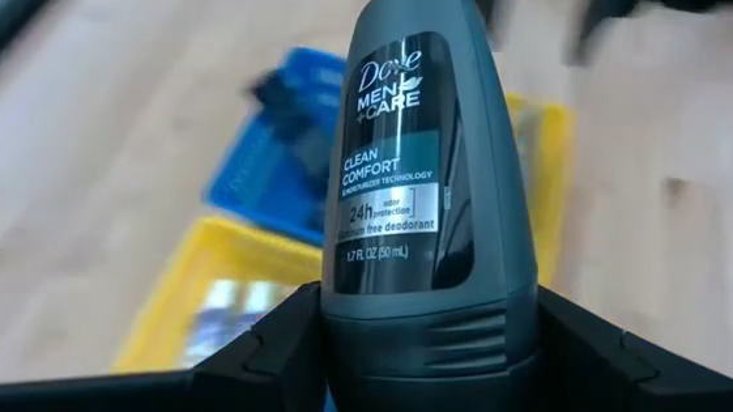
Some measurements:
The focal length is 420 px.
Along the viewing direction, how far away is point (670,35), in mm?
about 432mm
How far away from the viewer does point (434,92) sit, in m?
about 0.082m
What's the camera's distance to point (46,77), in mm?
about 410mm
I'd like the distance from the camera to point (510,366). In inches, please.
about 2.7in
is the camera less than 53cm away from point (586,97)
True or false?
true
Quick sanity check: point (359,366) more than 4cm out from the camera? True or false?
true
